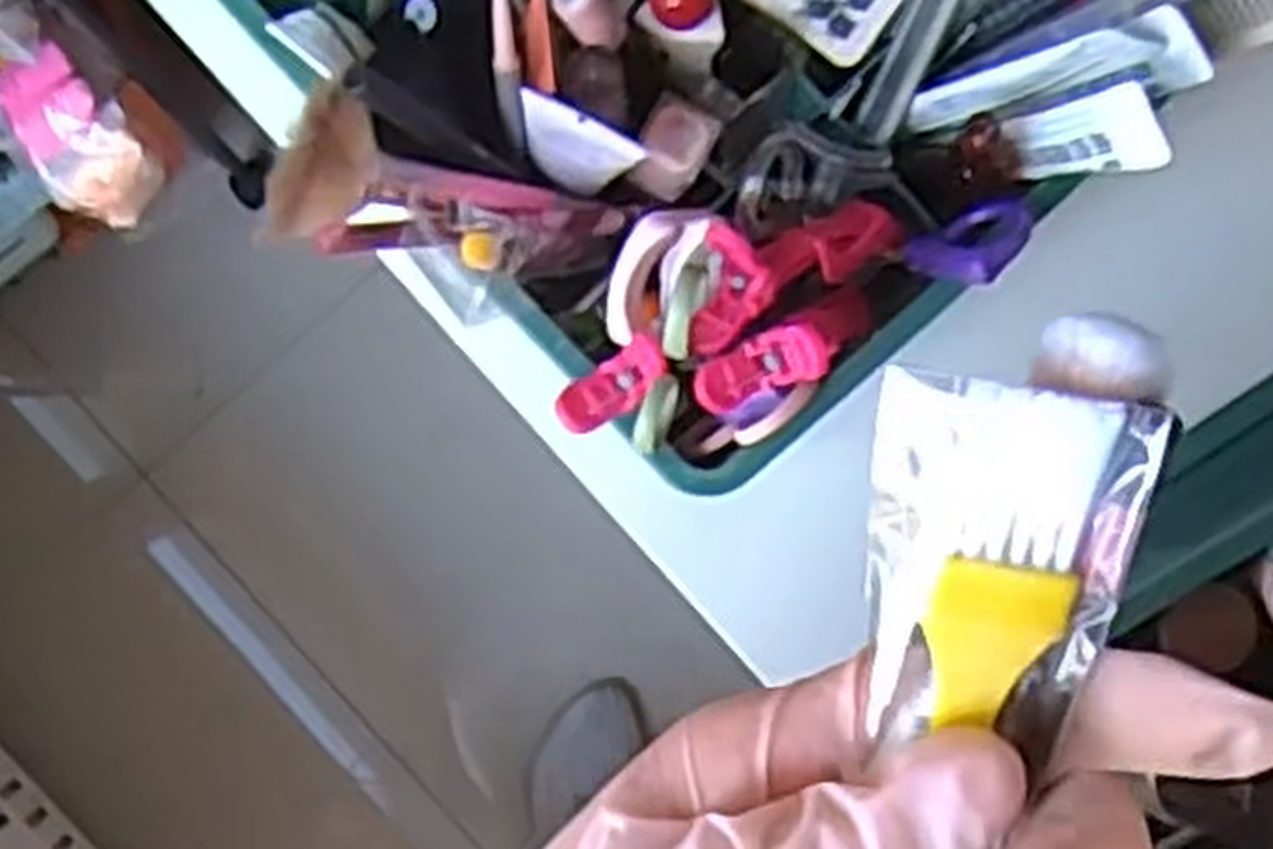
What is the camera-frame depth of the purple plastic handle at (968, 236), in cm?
41.6
